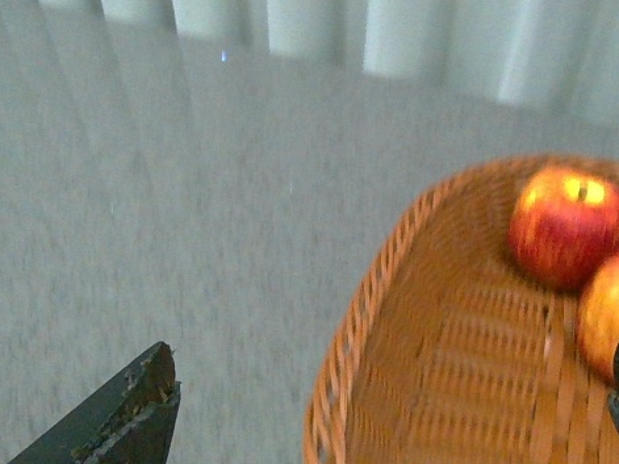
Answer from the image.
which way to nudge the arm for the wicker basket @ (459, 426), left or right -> right
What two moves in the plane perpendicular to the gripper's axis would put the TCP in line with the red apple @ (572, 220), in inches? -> right: 4.9 in and down: 2.7 in
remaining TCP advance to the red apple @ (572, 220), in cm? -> 18.3 cm
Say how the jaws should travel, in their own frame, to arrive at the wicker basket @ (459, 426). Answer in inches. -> right: 2.1 in, down: 5.9 in and forward: 4.2 in
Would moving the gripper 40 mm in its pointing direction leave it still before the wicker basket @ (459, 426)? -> yes
